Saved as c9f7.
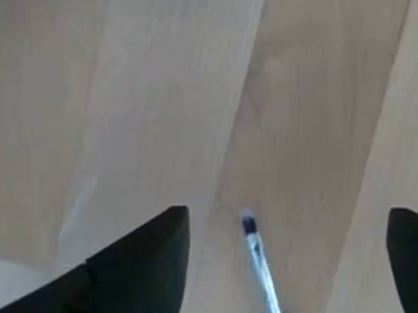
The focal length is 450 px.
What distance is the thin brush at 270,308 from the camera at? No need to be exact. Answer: 15 centimetres
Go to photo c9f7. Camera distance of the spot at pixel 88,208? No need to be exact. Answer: 15 centimetres
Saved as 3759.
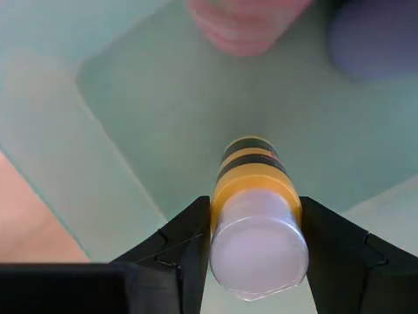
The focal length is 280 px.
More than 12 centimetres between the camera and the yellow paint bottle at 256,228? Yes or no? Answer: no
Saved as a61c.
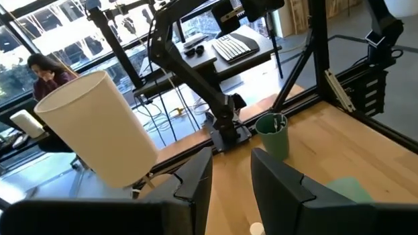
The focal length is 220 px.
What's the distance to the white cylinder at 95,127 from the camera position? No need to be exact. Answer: 44 centimetres
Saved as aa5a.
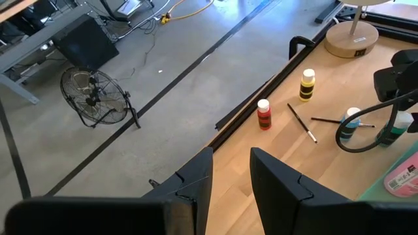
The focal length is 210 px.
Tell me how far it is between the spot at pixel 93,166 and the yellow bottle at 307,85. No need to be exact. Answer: 176 centimetres
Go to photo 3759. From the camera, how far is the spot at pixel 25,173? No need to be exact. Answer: 20 centimetres
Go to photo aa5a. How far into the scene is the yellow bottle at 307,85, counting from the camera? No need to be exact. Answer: 55 centimetres
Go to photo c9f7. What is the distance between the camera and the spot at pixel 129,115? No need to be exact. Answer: 15 centimetres
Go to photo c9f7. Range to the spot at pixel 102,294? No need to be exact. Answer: 7 centimetres
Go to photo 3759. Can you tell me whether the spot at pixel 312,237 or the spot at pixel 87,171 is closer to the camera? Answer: the spot at pixel 312,237
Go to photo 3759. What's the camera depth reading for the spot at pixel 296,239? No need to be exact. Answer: 8 centimetres
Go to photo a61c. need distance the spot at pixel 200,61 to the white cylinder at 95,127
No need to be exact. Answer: 74 centimetres
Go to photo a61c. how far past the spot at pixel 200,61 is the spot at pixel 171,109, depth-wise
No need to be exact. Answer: 166 centimetres
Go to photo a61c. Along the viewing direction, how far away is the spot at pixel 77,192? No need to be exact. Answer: 230 centimetres
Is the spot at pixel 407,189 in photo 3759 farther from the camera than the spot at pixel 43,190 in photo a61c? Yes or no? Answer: no
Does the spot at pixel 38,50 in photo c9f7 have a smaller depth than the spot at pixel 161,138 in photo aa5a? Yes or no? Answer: yes
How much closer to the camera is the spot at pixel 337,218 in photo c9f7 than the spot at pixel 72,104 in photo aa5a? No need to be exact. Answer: 161 centimetres
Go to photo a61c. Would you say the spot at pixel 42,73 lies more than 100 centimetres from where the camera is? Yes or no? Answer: yes
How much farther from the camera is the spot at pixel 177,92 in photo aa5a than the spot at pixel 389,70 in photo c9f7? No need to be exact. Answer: 181 centimetres
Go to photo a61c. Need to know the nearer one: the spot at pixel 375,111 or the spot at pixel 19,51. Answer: the spot at pixel 375,111
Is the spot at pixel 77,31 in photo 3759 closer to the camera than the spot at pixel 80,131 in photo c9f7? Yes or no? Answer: no
